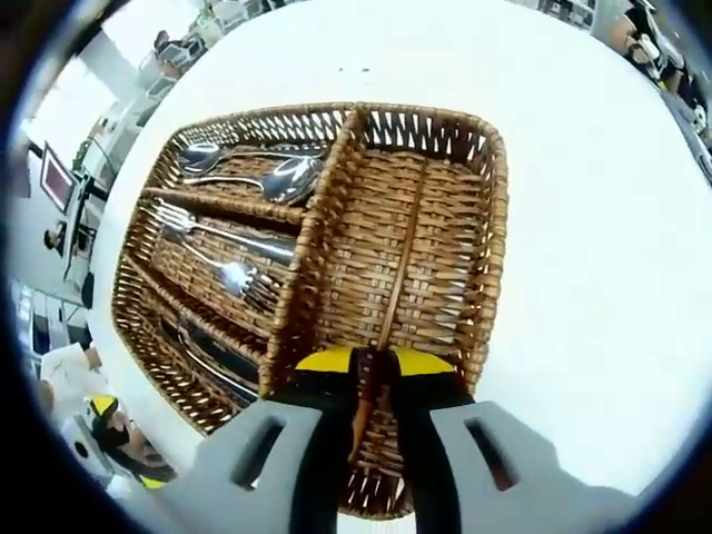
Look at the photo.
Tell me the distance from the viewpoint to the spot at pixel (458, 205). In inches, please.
That's 5.9 in.
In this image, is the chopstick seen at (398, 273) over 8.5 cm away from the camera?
Yes
